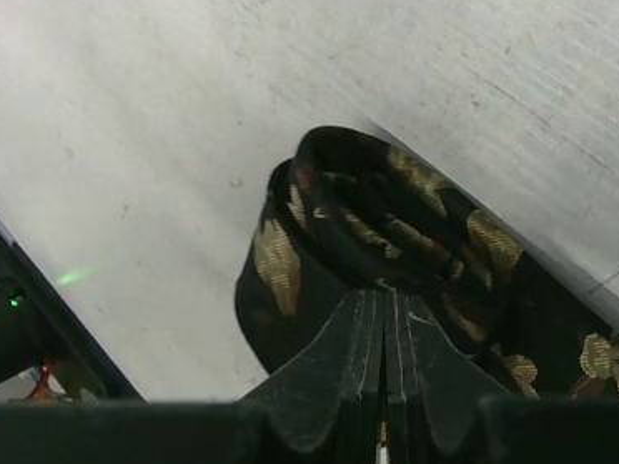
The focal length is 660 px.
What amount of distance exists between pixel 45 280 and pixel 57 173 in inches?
4.54

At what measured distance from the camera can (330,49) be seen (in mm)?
197

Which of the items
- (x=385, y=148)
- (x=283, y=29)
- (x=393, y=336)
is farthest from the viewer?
(x=283, y=29)

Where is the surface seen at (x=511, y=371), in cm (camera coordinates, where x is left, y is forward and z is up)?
(-5.5, 17.6, -3.8)

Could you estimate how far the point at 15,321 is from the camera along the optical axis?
0.477 meters

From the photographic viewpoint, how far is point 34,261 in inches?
18.80

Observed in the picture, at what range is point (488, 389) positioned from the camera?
83mm

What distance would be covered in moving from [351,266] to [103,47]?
0.615 feet

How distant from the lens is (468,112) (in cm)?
17.0

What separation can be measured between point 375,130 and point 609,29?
0.079 meters

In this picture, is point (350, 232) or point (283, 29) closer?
point (350, 232)

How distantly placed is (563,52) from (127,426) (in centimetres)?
13.9

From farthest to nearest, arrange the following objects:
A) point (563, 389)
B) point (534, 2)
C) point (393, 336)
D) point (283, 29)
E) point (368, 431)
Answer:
point (283, 29)
point (563, 389)
point (534, 2)
point (393, 336)
point (368, 431)

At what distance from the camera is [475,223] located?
0.173 metres

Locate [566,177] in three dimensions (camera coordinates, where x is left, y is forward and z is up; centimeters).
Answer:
(-6.4, 15.6, 1.4)

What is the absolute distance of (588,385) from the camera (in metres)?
0.160

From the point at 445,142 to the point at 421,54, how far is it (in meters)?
0.025

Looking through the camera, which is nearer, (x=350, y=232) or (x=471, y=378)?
(x=471, y=378)

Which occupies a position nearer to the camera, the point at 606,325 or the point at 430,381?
the point at 430,381

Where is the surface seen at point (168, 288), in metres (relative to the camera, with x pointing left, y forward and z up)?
(0.070, 0.341, -0.028)

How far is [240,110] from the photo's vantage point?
0.241 meters

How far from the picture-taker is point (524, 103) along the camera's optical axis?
0.156 m

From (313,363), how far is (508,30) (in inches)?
3.94
